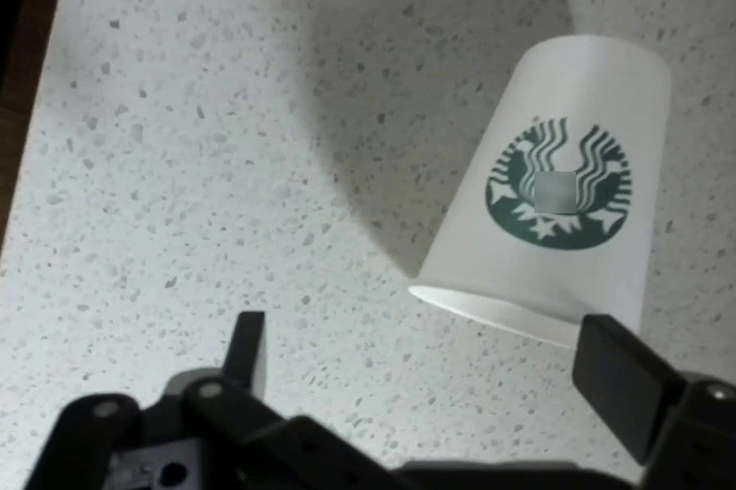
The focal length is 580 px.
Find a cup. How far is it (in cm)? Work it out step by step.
Location: (555, 189)
Endpoints: (474, 157), (653, 213)
Span in the image = sqrt((653 - 474)**2 + (213 - 157)**2) = 188 px
True span ~ 5.6 cm
Depth = focal length * true span / span in the image = 580 * 5.6 / 188 = 17.3 cm
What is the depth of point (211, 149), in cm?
20.6
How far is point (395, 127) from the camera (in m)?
0.221
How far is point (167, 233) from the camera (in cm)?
20.7
